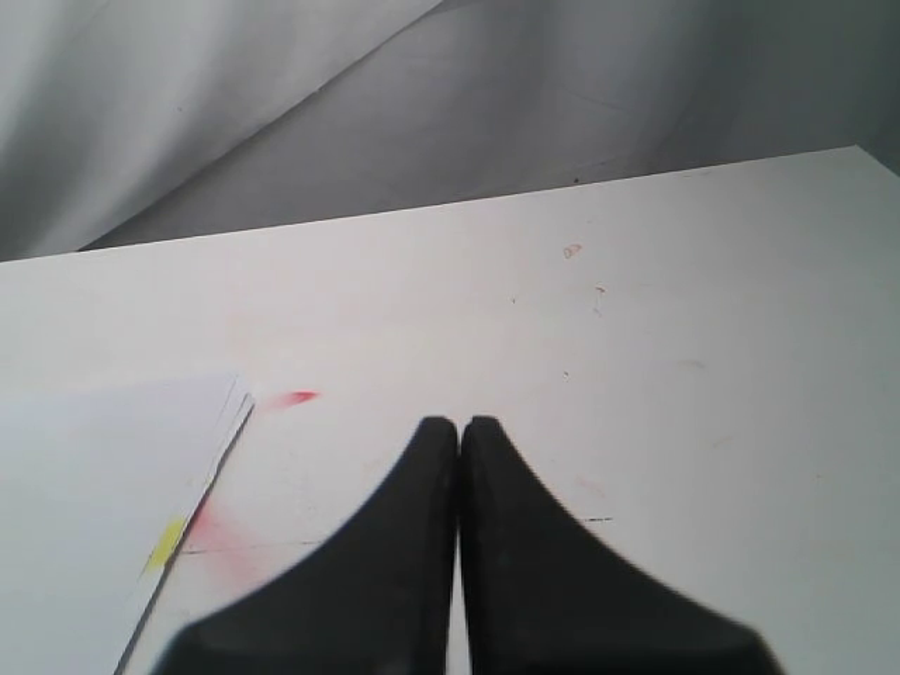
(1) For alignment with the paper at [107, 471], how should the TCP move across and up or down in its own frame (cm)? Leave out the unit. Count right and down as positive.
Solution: [-20.3, 16.4]
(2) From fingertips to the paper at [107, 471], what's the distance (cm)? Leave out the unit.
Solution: 36.8
